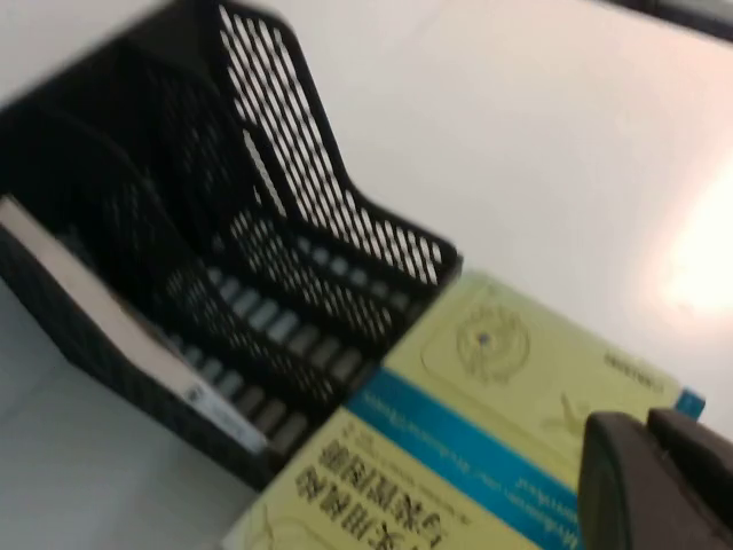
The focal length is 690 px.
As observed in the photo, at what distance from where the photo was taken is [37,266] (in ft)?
1.303

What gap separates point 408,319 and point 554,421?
5.79 inches

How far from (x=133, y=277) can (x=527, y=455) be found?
13.51 inches

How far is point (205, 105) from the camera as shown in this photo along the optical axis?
20.90 inches

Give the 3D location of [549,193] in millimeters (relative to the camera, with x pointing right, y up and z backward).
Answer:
(207, 101, -769)

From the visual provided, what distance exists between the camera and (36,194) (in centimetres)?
47.1

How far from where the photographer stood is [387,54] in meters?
0.901

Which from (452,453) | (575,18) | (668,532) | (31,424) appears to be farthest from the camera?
(575,18)

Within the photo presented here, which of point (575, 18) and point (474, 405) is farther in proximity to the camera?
point (575, 18)

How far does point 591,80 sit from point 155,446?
666 millimetres

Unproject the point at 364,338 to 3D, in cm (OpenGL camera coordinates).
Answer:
(0.2, -4.9, -61.7)

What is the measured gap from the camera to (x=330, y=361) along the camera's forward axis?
63.2cm

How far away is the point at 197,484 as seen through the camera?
58.3 cm

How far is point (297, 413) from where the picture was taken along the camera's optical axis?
59.1cm

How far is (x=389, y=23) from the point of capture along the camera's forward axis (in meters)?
0.872

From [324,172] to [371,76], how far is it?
1.089 ft

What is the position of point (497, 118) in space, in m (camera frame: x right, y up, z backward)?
(0.164, 0.201, -0.840)

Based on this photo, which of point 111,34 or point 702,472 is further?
point 111,34

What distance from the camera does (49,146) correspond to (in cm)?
45.6

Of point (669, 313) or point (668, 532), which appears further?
point (669, 313)

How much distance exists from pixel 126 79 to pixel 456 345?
0.305 m

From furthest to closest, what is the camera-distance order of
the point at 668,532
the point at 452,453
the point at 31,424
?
the point at 31,424
the point at 452,453
the point at 668,532

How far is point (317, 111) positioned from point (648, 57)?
0.553 metres
